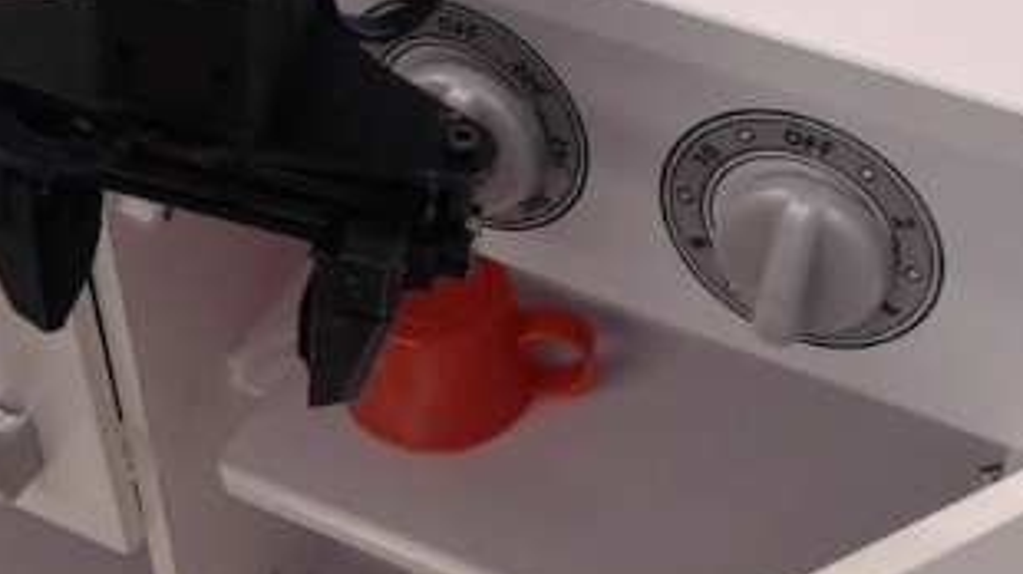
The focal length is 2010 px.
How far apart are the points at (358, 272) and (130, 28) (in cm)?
5.8
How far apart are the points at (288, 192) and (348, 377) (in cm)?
3.9
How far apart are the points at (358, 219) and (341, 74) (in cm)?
2.5
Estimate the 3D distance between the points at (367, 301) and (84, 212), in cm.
7.0
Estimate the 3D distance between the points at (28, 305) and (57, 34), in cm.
5.9
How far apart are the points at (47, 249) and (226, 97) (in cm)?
6.5
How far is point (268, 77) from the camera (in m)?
0.32
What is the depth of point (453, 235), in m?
0.34
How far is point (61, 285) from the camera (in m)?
0.38
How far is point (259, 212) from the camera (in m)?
0.35
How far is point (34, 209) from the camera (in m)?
0.35
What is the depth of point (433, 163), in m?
0.33
